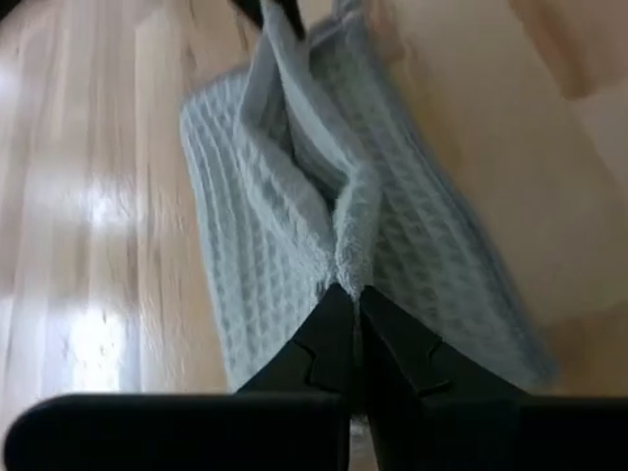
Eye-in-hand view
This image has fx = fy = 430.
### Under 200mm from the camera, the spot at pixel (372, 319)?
yes

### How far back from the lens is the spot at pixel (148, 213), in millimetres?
259mm

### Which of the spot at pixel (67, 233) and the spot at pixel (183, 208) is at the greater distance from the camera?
the spot at pixel (67, 233)

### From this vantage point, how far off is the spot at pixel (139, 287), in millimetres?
245mm

